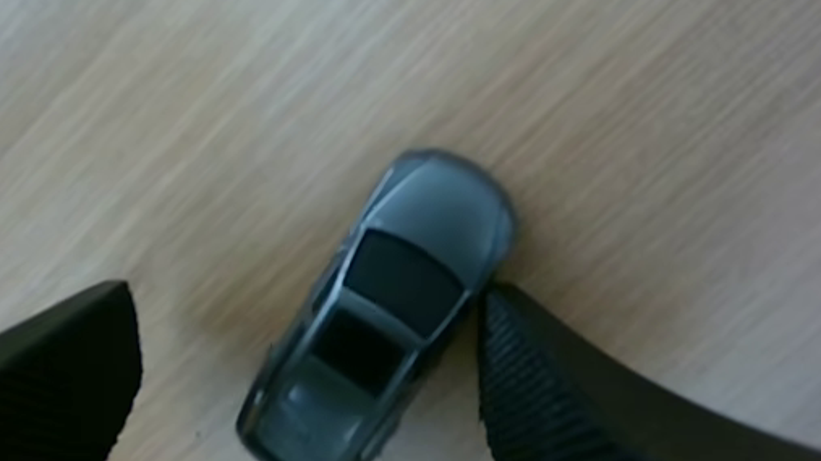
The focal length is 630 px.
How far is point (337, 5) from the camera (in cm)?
11.2
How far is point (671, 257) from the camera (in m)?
0.103
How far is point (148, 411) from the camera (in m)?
0.121
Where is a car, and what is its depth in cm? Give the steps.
Position in the image: (428, 243)
Endpoints: (318, 281), (436, 358)
Span in the image = √((436 - 318)² + (358 - 281)²) = 141 px
True span ≈ 2.1 cm
Distance = focal length · true span / span in the image = 630 · 2.1 / 141 = 9.4 cm
